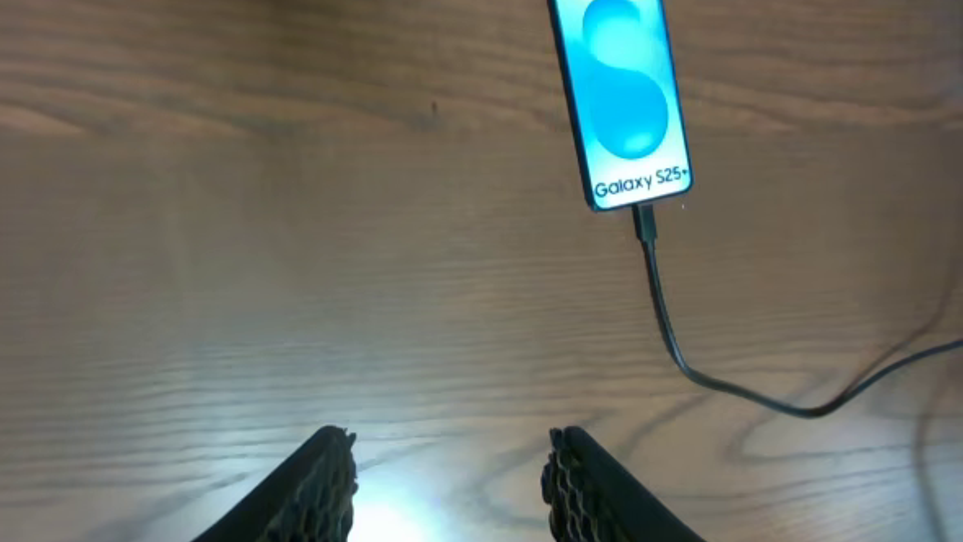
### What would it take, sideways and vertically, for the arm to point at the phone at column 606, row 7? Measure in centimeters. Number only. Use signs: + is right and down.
(+9.9, -7.5)

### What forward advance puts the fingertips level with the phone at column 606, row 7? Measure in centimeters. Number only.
28.9

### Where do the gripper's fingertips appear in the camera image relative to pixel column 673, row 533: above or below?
above

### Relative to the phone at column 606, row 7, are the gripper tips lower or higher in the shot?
lower

